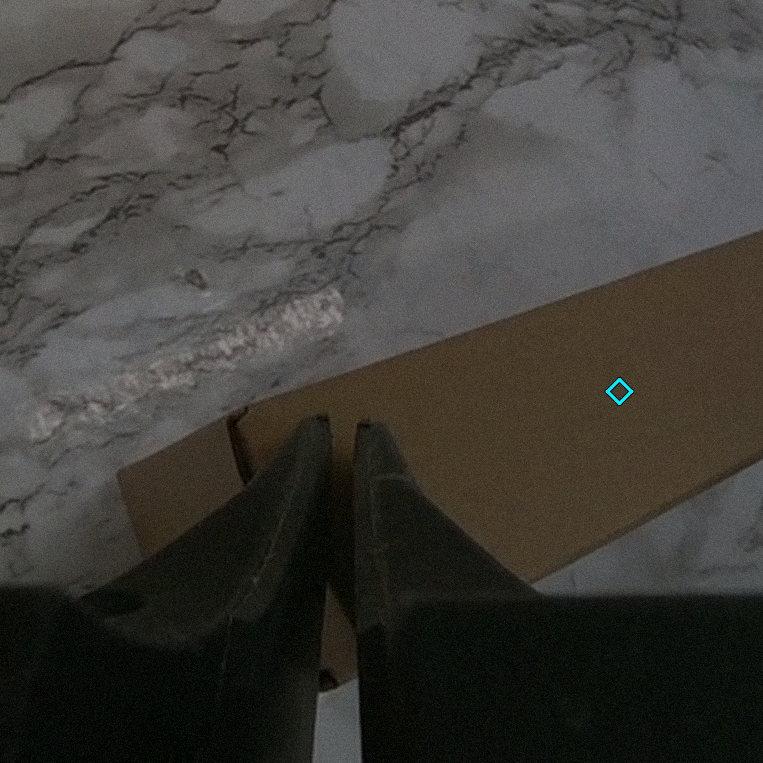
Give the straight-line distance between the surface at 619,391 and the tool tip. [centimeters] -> roughly 6 cm
